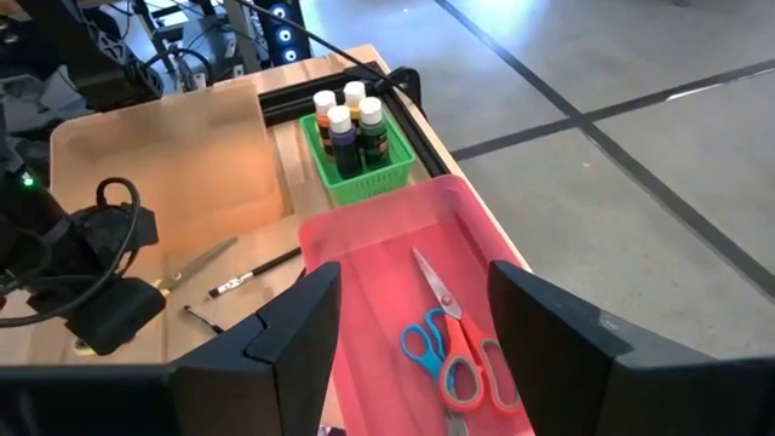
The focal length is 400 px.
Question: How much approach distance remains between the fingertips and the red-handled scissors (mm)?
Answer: roughly 188 millimeters

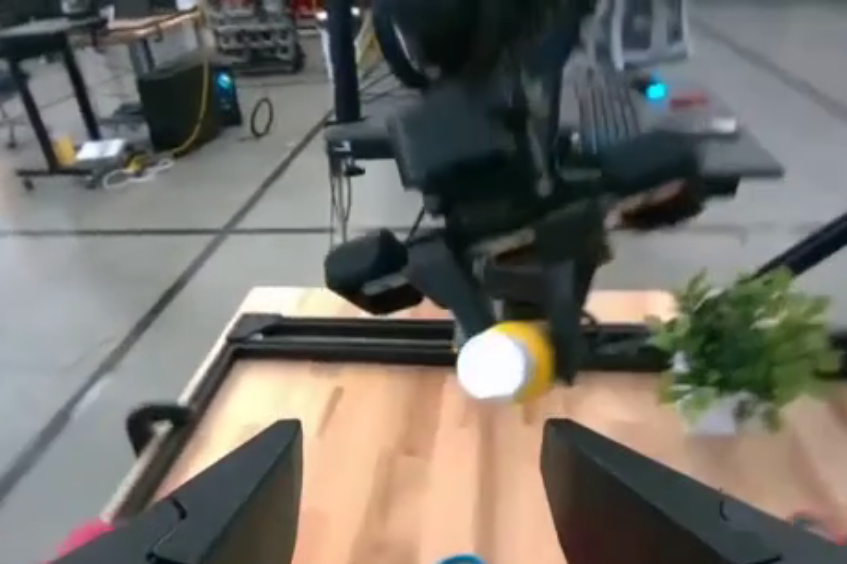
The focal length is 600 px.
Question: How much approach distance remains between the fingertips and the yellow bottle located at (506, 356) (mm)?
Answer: roughly 117 millimeters

